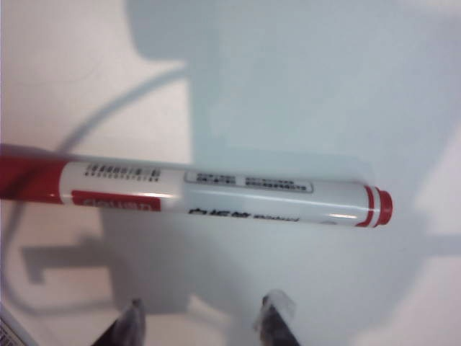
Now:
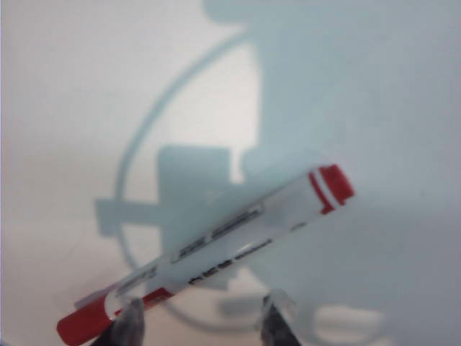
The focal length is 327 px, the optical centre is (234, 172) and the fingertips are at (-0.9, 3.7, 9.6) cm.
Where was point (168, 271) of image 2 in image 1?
[176, 186]
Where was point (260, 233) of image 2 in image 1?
[296, 208]
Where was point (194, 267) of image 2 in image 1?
[210, 200]
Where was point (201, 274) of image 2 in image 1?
[211, 210]
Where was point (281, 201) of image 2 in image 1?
[332, 193]
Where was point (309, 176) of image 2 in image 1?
[366, 189]
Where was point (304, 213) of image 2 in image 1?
[347, 215]
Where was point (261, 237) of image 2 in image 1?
[293, 212]
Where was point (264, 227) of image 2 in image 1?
[304, 206]
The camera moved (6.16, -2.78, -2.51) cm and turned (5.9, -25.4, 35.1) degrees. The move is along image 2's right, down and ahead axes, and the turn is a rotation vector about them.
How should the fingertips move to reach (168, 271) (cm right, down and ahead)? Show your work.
In image 1: (176, 186)
Lens distortion: small
Without the rotation = (176, 186) rotated by (-5.9, 25.4, -35.1) degrees = (345, 207)
Disparity in x = 345 - 168 = 177 px
Pixels from centre = 345 - 234 = 111 px
Depth = (focal length · move right - pixels from centre · move ahead) / disparity = (327 · 6.16 - 111 · (-2.51)) / 177 = (2014.32 - (-278.61)) / 177 = 2292.93 / 177 = 13.0 cm
Right of the camera = (x - centre x) · depth / focal length = (168 - 234) · 13.0 / 327 = -2.6 cm
Down from the camera = (y - centre y) · depth / focal length = (271 - 172) · 13.0 / 327 = 3.9 cm
From the fingertips = (right, down, depth) - fingertips = (-2.6, 3.9, 13.0) - (-0.9, 3.7, 9.6) = (-1.7, 0.2, 3.4) cm
If I closed now, would that point be between the fingertips? no
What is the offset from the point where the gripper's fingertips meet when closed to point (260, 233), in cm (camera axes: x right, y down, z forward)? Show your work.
In image 1: (296, 208)
Lens distortion: small
Without the rotation = (296, 208) rotated by (-5.9, 25.4, -35.1) degrees = (489, 149)
Disparity in x = 489 - 260 = 229 px
Pixels from centre = 489 - 234 = 255 px
Depth = (focal length · move right - pixels from centre · move ahead) / disparity = (327 · 6.16 - 255 · (-2.51)) / 229 = (2014.32 - (-640.05)) / 229 = 2654.37 / 229 = 11.6 cm
Right of the camera = (x - centre x) · depth / focal length = (260 - 234) · 11.6 / 327 = 0.9 cm
Down from the camera = (y - centre y) · depth / focal length = (233 - 172) · 11.6 / 327 = 2.2 cm
From the fingertips = (right, down, depth) - fingertips = (0.9, 2.2, 11.6) - (-0.9, 3.7, 9.6) = (1.8, -1.5, 2.0) cm
If I closed now, would that point be between the fingertips? no
